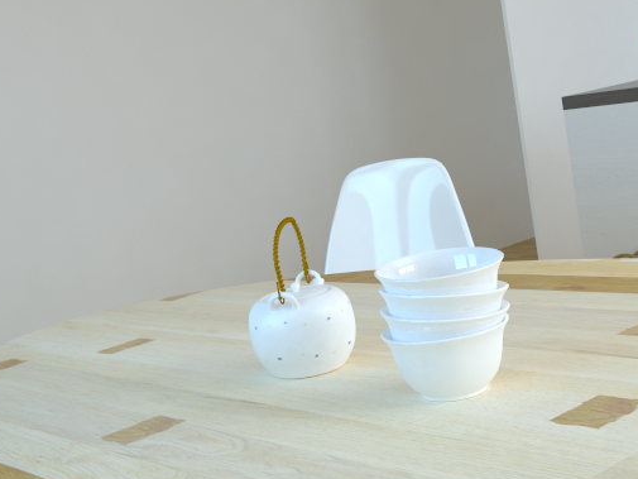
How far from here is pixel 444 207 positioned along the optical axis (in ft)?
8.71

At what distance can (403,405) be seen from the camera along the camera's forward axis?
4.28ft

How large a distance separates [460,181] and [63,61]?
2.45 metres

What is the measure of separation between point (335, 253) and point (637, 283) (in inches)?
43.9

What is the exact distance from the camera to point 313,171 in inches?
221

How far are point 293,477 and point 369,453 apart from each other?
0.28ft

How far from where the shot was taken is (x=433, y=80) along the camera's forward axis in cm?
616

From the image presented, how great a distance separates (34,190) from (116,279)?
538 millimetres

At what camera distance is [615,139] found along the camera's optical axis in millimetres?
3237

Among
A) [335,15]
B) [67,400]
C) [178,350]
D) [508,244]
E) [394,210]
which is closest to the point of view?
[67,400]

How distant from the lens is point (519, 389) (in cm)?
128

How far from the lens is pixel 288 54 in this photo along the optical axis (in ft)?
18.1

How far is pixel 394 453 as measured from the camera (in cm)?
115

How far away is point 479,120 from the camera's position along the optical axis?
21.0ft

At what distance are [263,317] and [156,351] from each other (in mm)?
407

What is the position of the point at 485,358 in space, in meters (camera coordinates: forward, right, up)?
(1.26, 0.19, -0.14)

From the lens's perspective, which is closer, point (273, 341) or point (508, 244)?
point (273, 341)

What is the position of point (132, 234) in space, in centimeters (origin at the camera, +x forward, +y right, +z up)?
(496, -83, 2)

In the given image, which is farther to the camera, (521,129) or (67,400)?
(521,129)

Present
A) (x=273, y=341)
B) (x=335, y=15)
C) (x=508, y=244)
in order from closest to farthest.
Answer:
(x=273, y=341) → (x=335, y=15) → (x=508, y=244)

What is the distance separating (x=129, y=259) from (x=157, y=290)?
0.65ft

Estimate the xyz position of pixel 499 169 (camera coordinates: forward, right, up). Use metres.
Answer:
(6.50, 1.05, 0.40)

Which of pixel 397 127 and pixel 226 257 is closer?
pixel 226 257
